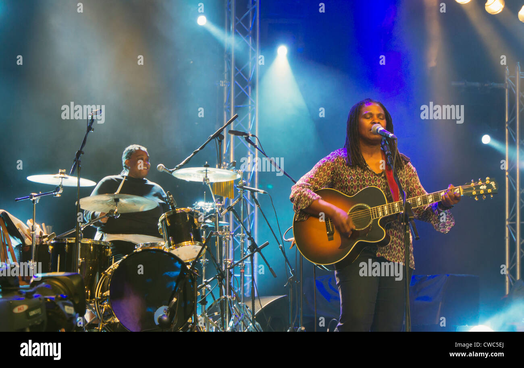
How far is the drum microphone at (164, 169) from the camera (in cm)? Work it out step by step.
Edges: (157, 165), (172, 172)
Real size across the line of sight ~ 18.2 cm
Size in pixels = sqrt((172 - 157)**2 + (172 - 165)**2) = 17 px
Focal length ~ 440 px
Depth = focal length * real size / size in pixels = 440 * 18.2 / 17 = 471.1 cm
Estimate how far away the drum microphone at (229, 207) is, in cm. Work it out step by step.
Edges: (220, 216), (242, 196)
Real size across the line of sight ~ 34.4 cm
Size in pixels = sqrt((242 - 220)**2 + (216 - 196)**2) = 30 px
Depth = focal length * real size / size in pixels = 440 * 34.4 / 30 = 504.5 cm
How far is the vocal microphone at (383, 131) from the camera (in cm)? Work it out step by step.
Edges: (371, 130), (396, 137)
Real size across the line of sight ~ 18.1 cm
Size in pixels = sqrt((396 - 371)**2 + (137 - 130)**2) = 26 px
Depth = focal length * real size / size in pixels = 440 * 18.1 / 26 = 306.3 cm
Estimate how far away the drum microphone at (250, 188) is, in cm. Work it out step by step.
Edges: (236, 185), (267, 193)
Real size across the line of sight ~ 36.6 cm
Size in pixels = sqrt((267 - 236)**2 + (193 - 185)**2) = 32 px
Depth = focal length * real size / size in pixels = 440 * 36.6 / 32 = 503.2 cm
